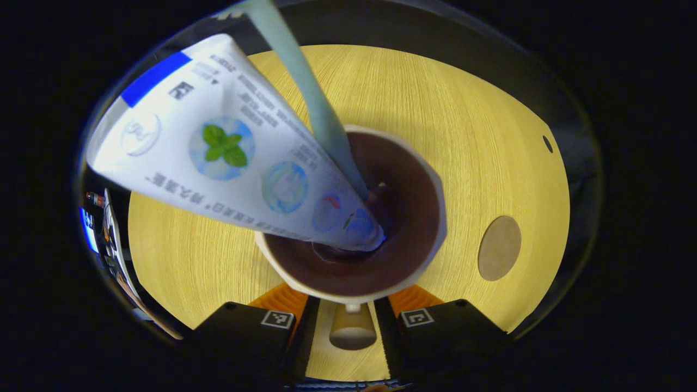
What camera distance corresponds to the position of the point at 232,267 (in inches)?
6.61

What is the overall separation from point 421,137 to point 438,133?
1.13 inches

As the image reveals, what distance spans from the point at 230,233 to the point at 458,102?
394 millimetres

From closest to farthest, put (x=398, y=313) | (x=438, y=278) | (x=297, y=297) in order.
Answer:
(x=398, y=313), (x=297, y=297), (x=438, y=278)

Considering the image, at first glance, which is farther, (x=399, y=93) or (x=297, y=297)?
(x=399, y=93)

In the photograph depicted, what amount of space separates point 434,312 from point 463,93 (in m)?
0.36

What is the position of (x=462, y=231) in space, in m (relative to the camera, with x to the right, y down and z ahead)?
(0.137, 0.043, 0.169)

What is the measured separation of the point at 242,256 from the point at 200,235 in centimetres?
8.1

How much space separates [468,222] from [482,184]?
66 mm

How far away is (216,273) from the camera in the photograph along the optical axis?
16.6 centimetres

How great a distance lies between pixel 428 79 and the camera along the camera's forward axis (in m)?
0.20

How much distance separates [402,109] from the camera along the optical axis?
0.594 feet

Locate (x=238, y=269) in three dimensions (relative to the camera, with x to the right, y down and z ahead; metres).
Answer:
(-0.132, 0.097, 0.168)

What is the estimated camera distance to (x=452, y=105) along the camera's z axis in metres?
0.19

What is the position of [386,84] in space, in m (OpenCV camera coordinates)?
(0.056, -0.181, 0.186)

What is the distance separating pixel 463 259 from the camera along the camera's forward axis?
16.6 centimetres

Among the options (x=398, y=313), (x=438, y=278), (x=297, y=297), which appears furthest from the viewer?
(x=438, y=278)

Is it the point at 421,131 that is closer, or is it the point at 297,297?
the point at 297,297

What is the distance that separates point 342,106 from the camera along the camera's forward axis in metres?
0.18

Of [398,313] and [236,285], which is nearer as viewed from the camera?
[398,313]

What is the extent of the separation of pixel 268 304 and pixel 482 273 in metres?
0.25

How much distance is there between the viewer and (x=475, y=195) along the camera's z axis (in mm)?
176

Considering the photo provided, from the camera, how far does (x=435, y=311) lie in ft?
0.20
